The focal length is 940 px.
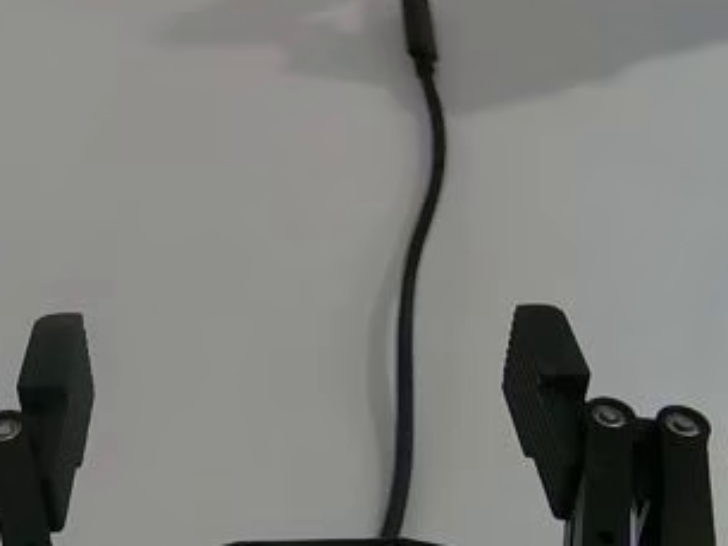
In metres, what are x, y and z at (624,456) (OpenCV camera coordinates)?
(0.039, 0.028, 0.147)

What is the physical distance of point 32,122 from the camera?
0.34 meters

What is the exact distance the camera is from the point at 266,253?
305 mm

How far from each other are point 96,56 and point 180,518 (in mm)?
195

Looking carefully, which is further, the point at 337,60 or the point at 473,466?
the point at 337,60

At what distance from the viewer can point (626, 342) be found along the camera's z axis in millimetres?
276

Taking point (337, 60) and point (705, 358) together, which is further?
point (337, 60)

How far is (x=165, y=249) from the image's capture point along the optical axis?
0.31m

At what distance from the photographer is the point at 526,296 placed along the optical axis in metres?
0.29

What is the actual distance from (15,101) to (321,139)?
12.3cm

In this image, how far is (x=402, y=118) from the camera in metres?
0.33

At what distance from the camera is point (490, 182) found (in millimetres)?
312

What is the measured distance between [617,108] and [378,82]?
0.08 m

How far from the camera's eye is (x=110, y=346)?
28.8cm

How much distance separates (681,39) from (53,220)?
0.745ft

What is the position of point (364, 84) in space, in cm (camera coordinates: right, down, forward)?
(-0.1, -6.8, 34.0)

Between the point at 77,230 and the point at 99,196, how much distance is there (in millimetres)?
15

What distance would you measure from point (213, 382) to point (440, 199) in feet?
0.31

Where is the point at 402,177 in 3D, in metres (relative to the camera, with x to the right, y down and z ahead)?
(0.012, -0.032, 0.316)

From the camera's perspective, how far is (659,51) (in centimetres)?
33.6
